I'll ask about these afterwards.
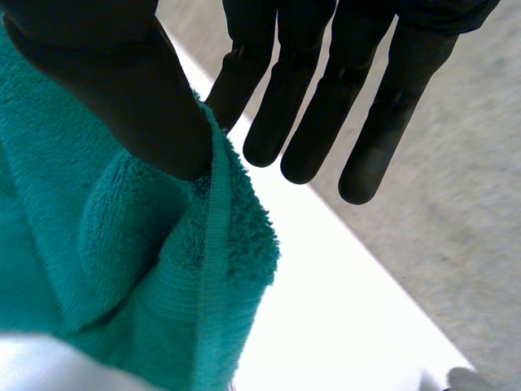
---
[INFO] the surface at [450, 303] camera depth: 634 mm
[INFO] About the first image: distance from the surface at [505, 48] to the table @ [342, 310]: 506 mm
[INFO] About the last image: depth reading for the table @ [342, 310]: 479 mm
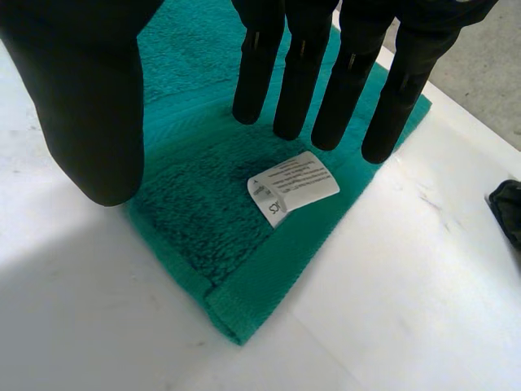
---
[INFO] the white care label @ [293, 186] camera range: 155 mm
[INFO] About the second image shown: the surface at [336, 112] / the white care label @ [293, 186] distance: 39 mm
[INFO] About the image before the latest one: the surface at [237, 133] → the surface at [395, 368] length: 510 mm
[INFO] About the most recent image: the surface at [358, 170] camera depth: 206 mm
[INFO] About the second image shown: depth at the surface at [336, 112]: 145 mm
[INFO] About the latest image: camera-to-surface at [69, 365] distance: 81 mm
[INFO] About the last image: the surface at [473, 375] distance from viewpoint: 143 mm
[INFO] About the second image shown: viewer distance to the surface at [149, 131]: 145 mm
